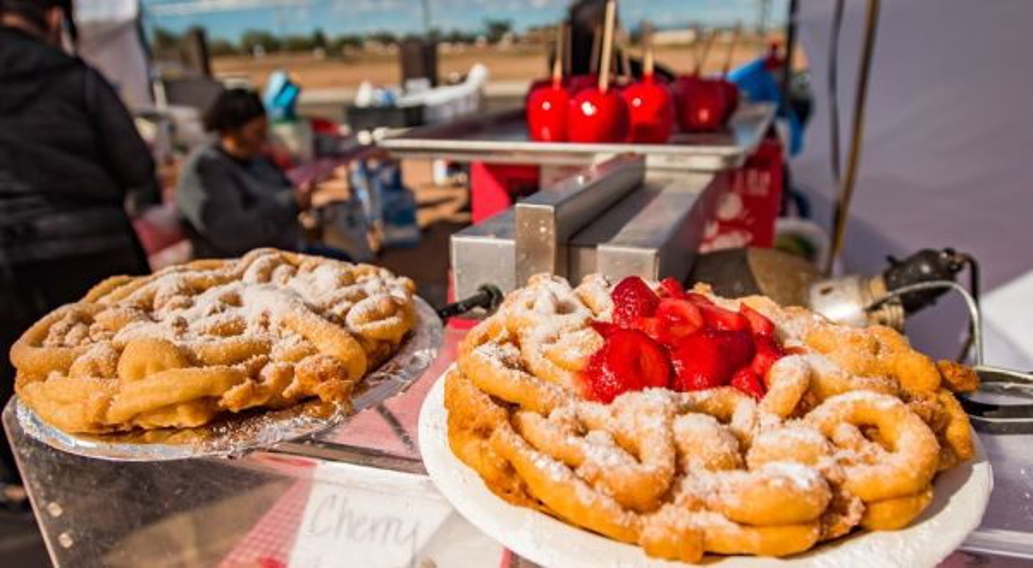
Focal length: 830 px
est. length of the funnel cake with strawberry topping at 703,415:
20.0 cm
the funnel cake with strawberry topping at 703,415 distance from viewpoint:
31.1 cm
